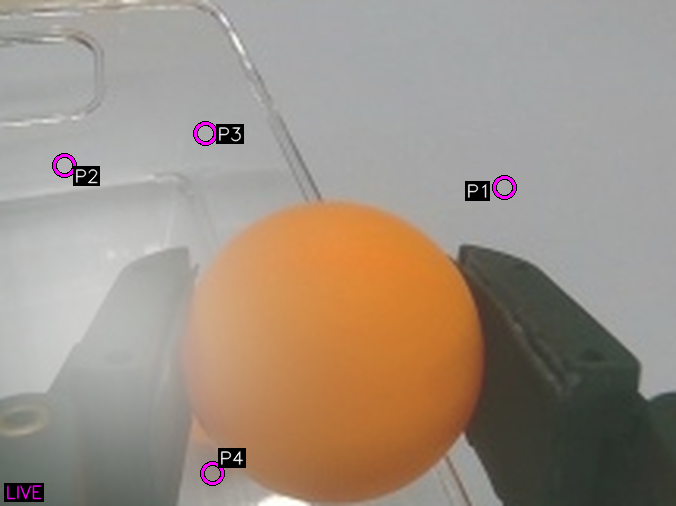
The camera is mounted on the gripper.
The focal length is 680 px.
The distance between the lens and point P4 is 197 millimeters.
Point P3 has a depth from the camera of 278 millimeters.
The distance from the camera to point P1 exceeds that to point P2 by 53 millimeters.
